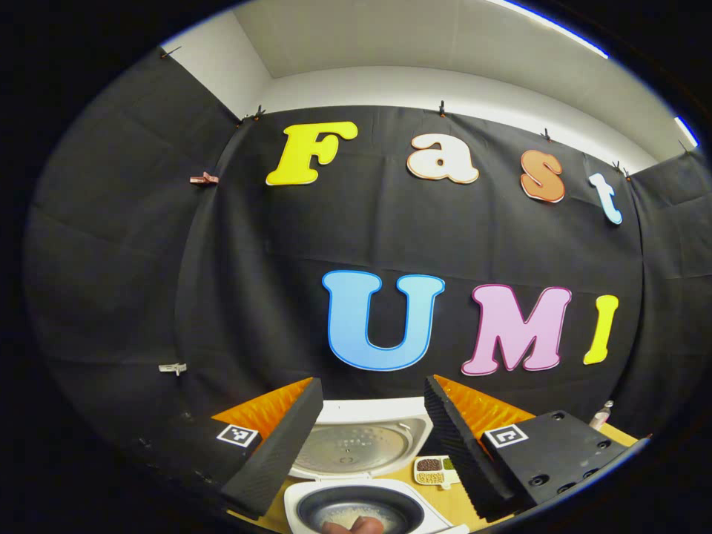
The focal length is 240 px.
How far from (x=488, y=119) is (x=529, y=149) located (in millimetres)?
233

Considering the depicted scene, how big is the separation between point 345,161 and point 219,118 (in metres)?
0.617

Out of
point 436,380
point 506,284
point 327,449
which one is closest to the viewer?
point 436,380

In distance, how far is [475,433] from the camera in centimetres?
6.4

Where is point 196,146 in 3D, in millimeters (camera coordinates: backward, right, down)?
(-612, -591, -499)

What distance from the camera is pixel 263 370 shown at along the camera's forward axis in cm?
61.2

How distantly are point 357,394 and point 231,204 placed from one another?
2.590 feet

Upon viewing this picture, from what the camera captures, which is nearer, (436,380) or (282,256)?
(436,380)

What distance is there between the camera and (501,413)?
0.075 metres

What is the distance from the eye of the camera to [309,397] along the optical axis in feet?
0.371

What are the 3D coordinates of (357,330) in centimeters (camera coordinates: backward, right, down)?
(-60.2, 0.4, 18.9)

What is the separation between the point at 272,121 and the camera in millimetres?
797

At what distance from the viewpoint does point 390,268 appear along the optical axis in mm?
621

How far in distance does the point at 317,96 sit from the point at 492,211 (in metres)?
0.949

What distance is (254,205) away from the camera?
0.711 metres

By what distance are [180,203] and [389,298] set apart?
75.9cm

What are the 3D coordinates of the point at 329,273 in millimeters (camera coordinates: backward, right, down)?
(-641, -72, 19)

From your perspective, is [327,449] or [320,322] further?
[320,322]

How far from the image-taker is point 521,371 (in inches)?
19.79

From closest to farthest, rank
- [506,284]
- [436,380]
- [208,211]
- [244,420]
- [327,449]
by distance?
1. [244,420]
2. [436,380]
3. [327,449]
4. [506,284]
5. [208,211]

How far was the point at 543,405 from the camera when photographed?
449 millimetres

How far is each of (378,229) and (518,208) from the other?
0.446 m

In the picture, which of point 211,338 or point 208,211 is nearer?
point 211,338
